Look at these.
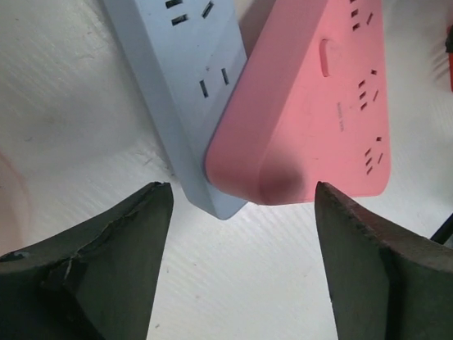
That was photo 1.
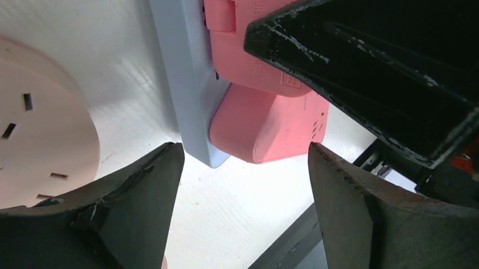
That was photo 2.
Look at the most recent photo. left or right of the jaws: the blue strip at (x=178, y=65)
Pretty sure it's left.
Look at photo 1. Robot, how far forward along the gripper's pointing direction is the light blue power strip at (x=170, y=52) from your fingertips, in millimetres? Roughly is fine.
Roughly 29 millimetres.
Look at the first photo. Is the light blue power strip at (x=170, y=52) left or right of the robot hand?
That's left.
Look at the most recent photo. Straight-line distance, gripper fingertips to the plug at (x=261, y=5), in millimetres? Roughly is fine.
Approximately 71 millimetres.
